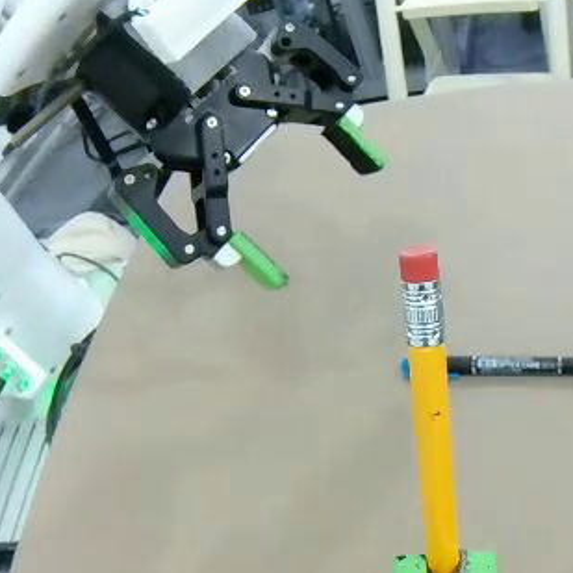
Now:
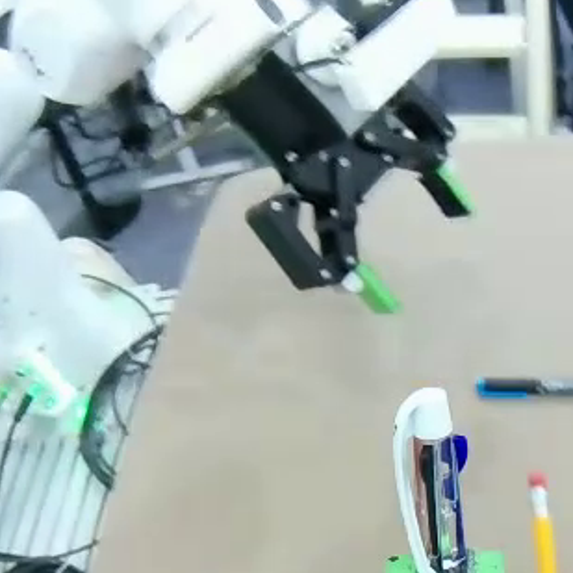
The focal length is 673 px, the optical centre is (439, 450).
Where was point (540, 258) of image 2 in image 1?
[497, 217]
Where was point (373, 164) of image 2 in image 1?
[258, 121]
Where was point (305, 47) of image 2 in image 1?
[132, 1]
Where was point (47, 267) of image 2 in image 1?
[9, 251]
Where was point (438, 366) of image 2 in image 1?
[366, 343]
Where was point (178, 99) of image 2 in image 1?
[2, 79]
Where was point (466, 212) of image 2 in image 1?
[377, 167]
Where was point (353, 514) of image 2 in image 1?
[254, 513]
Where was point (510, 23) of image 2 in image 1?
out of view
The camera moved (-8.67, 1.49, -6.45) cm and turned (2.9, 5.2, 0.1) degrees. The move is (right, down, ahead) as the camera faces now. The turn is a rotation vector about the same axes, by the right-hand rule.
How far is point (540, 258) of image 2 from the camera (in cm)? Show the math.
In image 1: (497, 217)
Lens distortion: too large to triangulate
Depth: about 54.9 cm
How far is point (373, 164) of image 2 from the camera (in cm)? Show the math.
In image 1: (258, 121)
Lens distortion: too large to triangulate
Depth: about 37.5 cm
